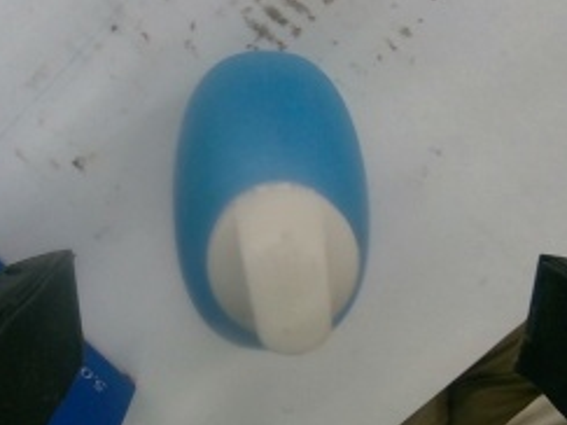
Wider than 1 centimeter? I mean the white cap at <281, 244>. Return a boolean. True
